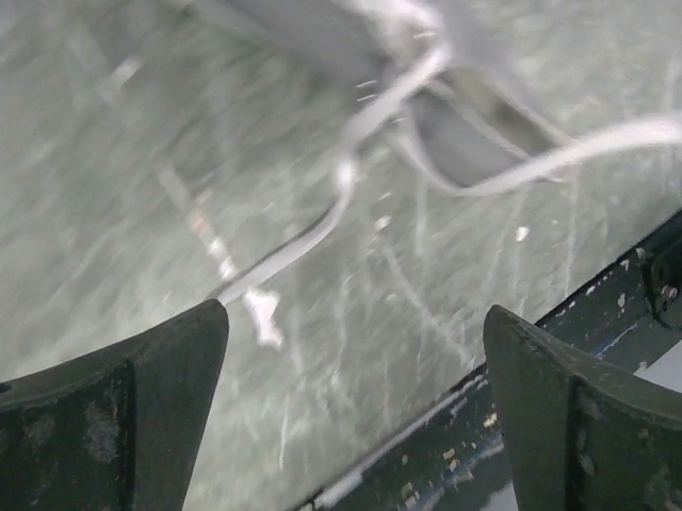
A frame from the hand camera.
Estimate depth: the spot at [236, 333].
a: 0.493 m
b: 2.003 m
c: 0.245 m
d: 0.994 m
c
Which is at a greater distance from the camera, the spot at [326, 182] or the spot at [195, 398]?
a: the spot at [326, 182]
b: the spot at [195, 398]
a
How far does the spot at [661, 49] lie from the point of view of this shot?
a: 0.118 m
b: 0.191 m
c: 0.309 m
c
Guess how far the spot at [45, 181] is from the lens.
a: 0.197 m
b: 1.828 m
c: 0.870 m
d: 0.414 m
a
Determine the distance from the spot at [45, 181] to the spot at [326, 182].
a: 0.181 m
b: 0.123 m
b
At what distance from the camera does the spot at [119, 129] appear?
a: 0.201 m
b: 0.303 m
a
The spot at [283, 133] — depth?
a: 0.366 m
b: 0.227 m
b
